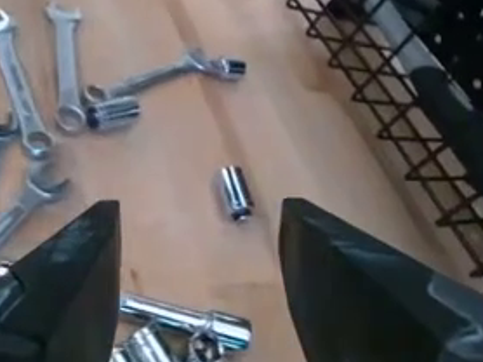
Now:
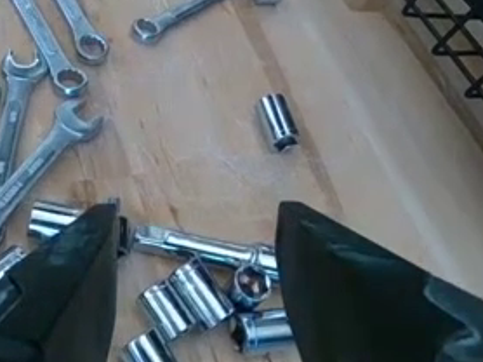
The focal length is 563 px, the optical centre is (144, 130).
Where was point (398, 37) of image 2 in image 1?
[348, 119]
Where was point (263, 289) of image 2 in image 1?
[216, 356]
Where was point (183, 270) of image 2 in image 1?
[141, 334]
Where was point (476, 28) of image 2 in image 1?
[417, 116]
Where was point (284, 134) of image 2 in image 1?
[240, 205]
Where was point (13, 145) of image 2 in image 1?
out of view
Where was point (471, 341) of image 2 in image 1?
on the gripper
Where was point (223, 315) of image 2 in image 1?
out of view
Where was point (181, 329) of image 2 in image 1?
out of view
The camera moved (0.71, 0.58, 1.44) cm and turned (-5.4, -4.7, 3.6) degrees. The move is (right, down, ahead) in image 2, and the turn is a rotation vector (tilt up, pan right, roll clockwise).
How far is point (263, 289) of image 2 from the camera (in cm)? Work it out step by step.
In image 1: (216, 356)
Lens distortion: small
Corrected for the turn = (216, 356) rotated by (5.4, 4.7, -3.6) degrees = (273, 293)
Shift in x = 273 − 263 = 10 px
Pixels from centre = 273 − 144 = 129 px
Depth = (focal length × move right − pixels from centre × move ahead) / shift = (563 × 0.71 − 129 × 1.44) / 10 = (399.73 − 185.76) / 10 = 213.97 / 10 = 21.4 cm
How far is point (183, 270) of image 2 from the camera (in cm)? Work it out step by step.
In image 1: (141, 334)
Lens distortion: small
Corrected for the turn = (141, 334) rotated by (5.4, 4.7, -3.6) degrees = (198, 275)
Shift in x = 198 − 183 = 15 px
Pixels from centre = 198 − 144 = 54 px
Depth = (focal length × move right − pixels from centre × move ahead) / shift = (563 × 0.71 − 54 × 1.44) / 15 = (399.73 − 77.76) / 15 = 321.97 / 15 = 21.5 cm
